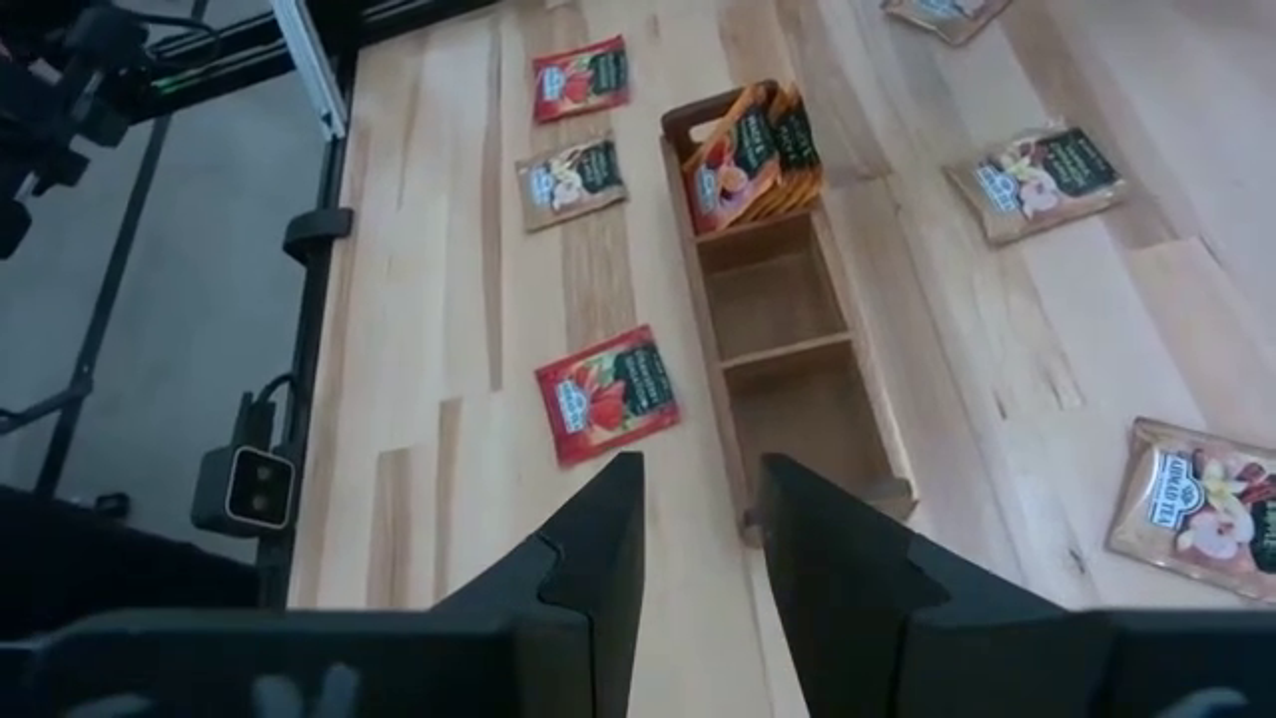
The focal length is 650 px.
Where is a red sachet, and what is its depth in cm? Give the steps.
Location: (605, 387)
Endpoints: (550, 418), (665, 372)
Span in pixels = sqrt((665 - 550)^2 + (418 - 372)^2) = 124 px
True span ≈ 7.3 cm
Depth = focal length * true span / span in pixels = 650 * 7.3 / 124 = 38.3 cm
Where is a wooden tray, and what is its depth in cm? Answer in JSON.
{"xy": [786, 381], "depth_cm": 34.2}
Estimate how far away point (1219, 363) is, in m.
0.304
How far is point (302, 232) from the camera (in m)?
0.500
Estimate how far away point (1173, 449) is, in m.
0.293
